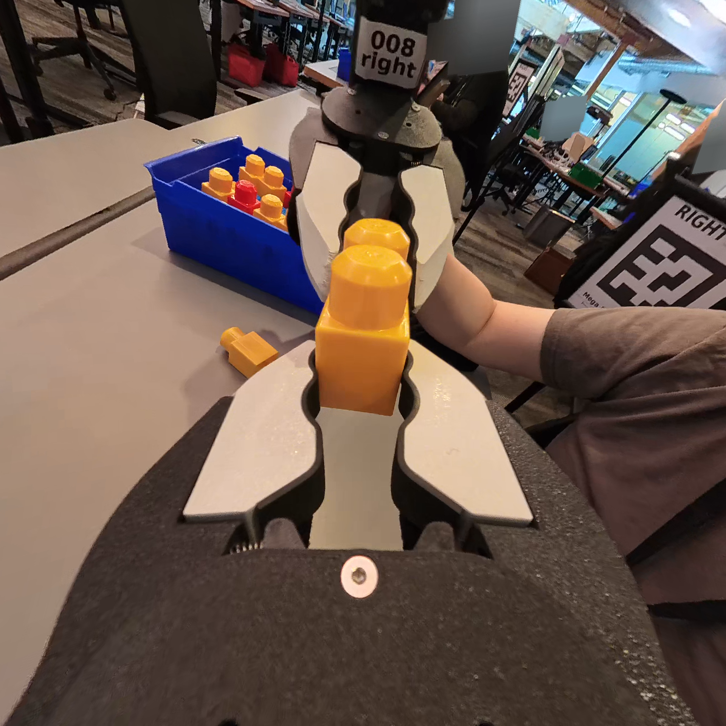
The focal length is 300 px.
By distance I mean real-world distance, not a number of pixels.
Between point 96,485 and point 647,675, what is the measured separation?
0.30 metres

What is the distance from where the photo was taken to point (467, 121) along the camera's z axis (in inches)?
64.11

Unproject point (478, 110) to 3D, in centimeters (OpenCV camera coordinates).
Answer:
(61.3, -134.1, 161.5)

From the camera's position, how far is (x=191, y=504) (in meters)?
0.06

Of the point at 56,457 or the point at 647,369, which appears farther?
the point at 647,369

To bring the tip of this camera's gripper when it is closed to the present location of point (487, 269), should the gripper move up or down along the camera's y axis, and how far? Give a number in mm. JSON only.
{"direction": "up", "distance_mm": 834}

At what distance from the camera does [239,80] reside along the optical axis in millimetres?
3569

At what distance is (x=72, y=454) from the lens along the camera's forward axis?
228mm

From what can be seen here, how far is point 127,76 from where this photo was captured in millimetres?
2446

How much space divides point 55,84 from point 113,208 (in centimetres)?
279.4

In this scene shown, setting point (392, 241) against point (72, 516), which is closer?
point (392, 241)

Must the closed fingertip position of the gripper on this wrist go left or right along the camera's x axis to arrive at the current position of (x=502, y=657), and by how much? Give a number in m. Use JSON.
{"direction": "right", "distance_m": 0.020}

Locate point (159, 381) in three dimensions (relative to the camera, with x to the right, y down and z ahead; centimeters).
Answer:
(-19.2, 1.8, 28.8)

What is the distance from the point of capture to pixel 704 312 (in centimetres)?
31.2

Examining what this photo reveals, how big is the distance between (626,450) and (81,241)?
656mm

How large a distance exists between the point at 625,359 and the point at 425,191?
316mm

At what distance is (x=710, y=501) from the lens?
0.26 meters

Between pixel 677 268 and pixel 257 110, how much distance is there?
1240mm

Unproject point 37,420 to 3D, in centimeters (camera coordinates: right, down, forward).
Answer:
(-24.9, 4.4, 23.3)

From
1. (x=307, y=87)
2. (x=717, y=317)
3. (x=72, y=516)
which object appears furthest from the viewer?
(x=307, y=87)

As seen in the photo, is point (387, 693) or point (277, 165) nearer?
point (387, 693)

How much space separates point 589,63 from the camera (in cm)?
498.8

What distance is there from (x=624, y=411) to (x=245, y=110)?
1.26 m

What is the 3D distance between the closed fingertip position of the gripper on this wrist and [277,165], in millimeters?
479

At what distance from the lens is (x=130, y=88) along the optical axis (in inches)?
92.60

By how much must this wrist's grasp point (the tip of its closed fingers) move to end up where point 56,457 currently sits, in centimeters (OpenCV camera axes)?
(-22.4, 7.7, 7.9)

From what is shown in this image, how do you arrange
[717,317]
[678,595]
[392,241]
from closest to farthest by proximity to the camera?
[392,241] → [678,595] → [717,317]
